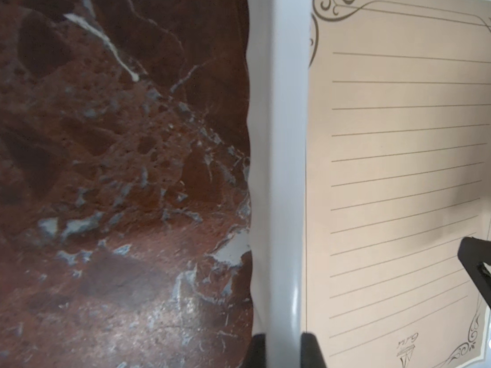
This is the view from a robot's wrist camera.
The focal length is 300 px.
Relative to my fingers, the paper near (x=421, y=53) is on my right.
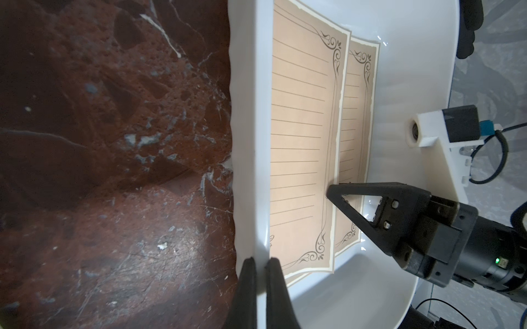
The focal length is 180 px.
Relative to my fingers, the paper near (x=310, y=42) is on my right.
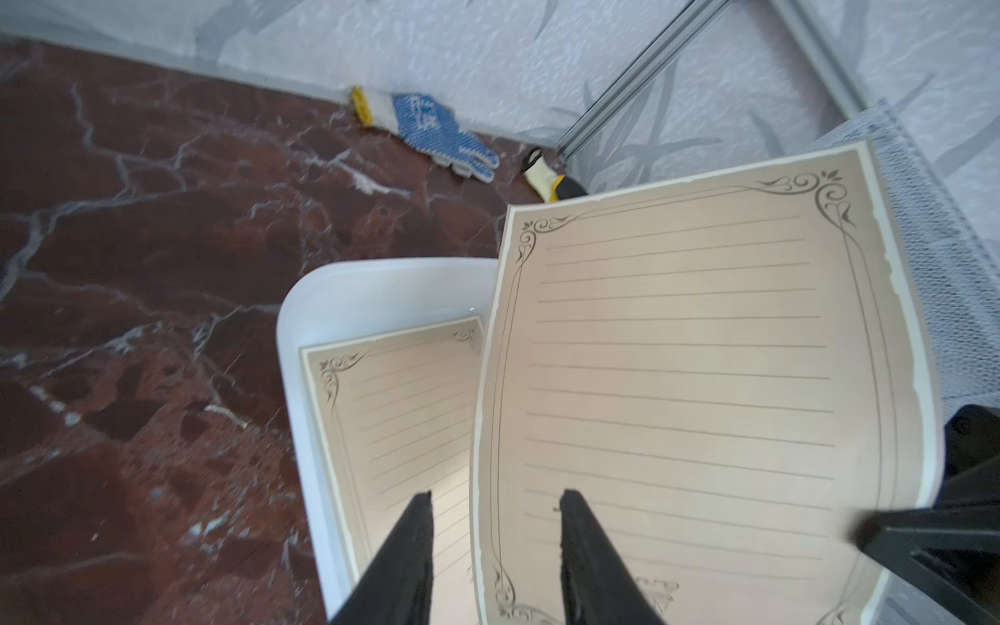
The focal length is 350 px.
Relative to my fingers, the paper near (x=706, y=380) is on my right.
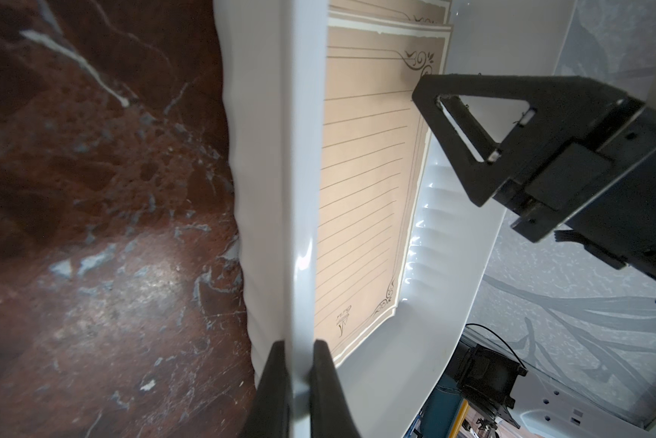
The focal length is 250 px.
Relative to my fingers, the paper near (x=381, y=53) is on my right.
